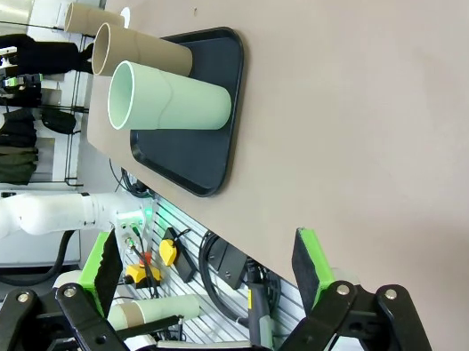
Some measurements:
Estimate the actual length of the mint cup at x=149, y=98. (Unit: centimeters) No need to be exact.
17 cm
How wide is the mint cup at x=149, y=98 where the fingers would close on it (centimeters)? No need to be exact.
7 cm
